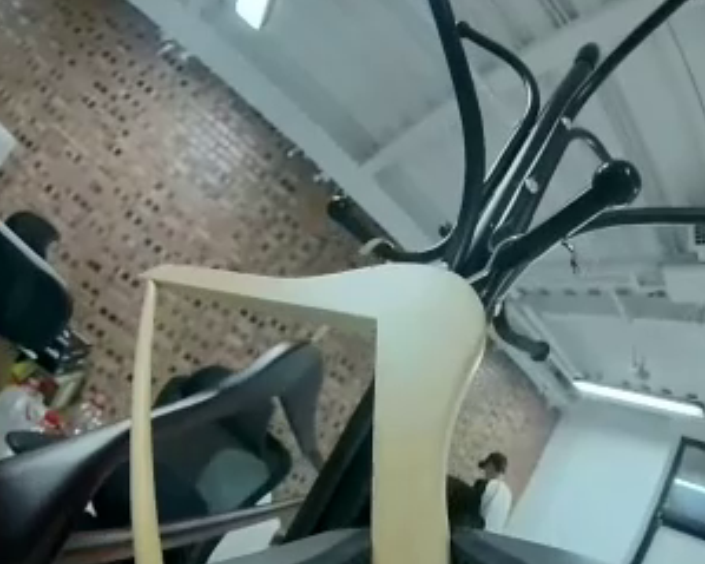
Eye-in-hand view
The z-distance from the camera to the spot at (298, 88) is 3.4 meters.
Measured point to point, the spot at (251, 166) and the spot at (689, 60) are 3.2 meters apart.
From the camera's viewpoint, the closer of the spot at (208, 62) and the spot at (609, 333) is the spot at (208, 62).
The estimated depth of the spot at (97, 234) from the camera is 2.7 meters.
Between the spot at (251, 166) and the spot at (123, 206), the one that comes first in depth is the spot at (123, 206).
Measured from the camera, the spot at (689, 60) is 1.3 meters away.
